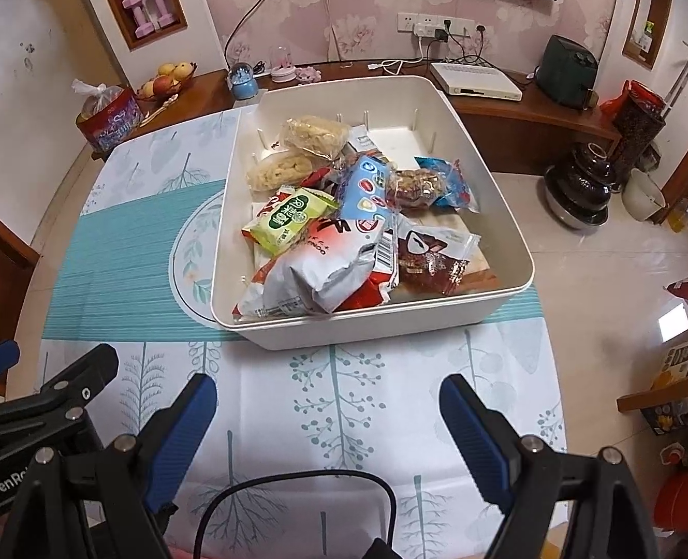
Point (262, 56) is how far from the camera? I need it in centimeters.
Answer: 110 cm
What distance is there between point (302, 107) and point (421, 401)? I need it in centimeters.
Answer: 38 cm
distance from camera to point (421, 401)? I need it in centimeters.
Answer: 25 cm
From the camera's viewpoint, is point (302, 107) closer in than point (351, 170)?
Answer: no
